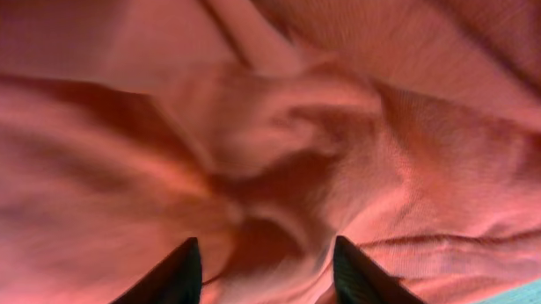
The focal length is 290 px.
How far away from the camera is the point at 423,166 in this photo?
10.6cm

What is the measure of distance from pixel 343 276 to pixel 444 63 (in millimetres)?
75

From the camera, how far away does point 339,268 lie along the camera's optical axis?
86mm

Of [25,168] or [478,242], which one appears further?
[478,242]

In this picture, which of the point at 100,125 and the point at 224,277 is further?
the point at 224,277

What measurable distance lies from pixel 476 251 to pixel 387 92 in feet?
0.26

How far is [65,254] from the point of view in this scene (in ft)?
0.35

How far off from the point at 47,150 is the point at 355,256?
0.335ft

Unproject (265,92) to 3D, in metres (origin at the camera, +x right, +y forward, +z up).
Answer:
(-0.002, 0.092, 0.019)

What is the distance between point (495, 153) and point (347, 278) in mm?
74

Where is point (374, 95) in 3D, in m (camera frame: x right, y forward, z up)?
(0.035, 0.096, 0.019)

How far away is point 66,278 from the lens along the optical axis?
112 mm

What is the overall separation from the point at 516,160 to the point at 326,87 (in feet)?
0.25

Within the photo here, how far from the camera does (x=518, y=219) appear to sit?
110 millimetres

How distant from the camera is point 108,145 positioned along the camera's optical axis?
0.10 meters

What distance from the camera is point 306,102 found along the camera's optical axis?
0.10 meters

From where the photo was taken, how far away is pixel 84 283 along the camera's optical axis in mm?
114

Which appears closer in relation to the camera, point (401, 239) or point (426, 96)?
point (426, 96)

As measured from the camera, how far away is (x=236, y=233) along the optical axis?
0.11 meters

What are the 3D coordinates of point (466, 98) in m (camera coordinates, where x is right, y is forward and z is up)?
(0.068, 0.098, 0.018)

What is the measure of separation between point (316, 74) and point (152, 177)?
0.07 metres
